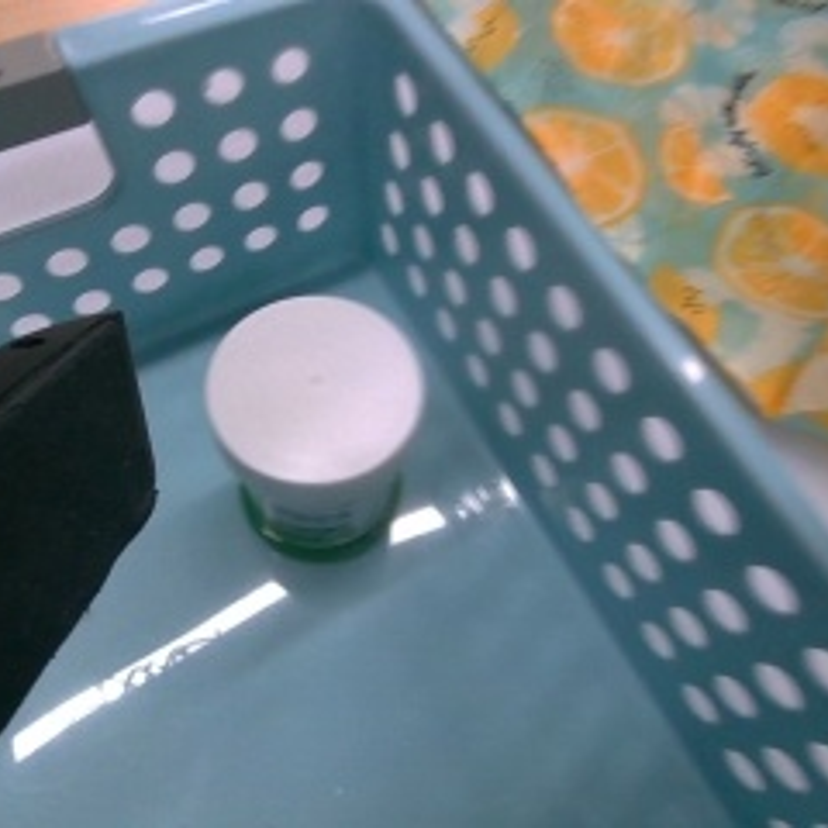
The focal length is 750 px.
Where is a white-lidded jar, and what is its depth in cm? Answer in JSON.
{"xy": [315, 415], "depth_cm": 13.7}
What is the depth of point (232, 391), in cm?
13.7
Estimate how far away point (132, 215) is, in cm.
16.8
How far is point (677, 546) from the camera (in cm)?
13.8
